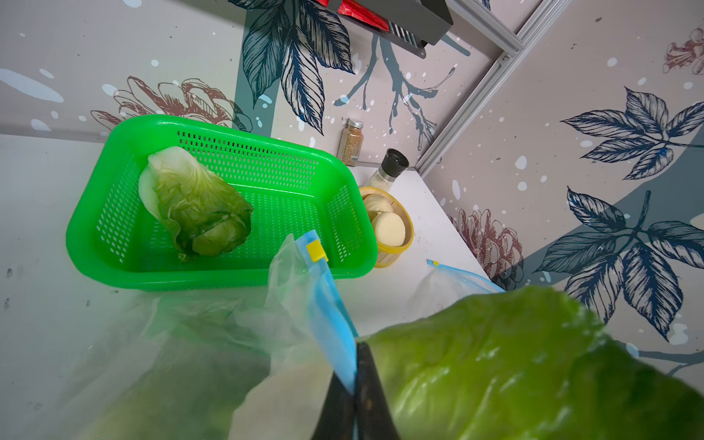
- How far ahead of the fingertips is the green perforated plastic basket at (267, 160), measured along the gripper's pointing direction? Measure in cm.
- approximately 40.4 cm
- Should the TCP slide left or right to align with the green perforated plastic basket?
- left
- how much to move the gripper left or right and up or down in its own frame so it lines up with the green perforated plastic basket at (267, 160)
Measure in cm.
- 15.9 cm left; 3.7 cm down
